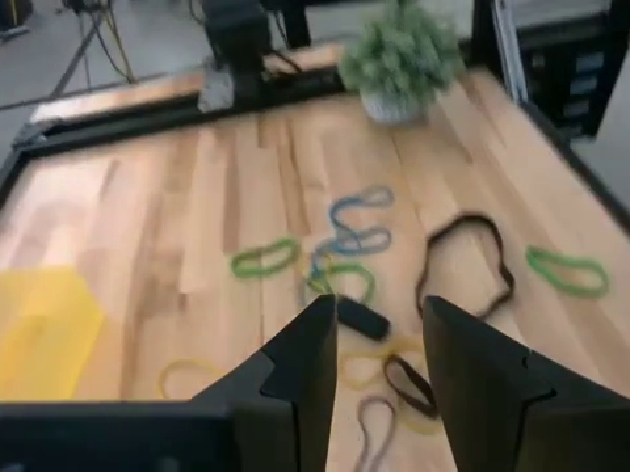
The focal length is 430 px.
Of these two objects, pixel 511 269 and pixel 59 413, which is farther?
pixel 511 269

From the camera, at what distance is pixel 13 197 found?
622 mm

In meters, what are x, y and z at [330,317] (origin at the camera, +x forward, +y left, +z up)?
(0.092, -0.003, -0.018)

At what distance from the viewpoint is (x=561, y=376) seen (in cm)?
6.2

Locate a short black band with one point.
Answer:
(360, 316)

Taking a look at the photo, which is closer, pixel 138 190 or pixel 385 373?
pixel 385 373

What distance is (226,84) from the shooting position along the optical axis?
629 mm

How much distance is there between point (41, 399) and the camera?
1.169 ft

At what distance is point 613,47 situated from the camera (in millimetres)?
627

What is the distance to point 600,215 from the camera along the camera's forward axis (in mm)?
415

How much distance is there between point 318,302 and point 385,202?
39.4cm

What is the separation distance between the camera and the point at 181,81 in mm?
745

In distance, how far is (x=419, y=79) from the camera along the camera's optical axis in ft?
1.68

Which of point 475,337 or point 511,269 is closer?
point 475,337

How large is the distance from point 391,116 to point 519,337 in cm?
33.0

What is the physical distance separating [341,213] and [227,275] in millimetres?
143

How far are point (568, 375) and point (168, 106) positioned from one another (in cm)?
71.5

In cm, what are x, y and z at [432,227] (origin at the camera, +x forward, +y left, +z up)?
(44.6, -12.5, 0.9)
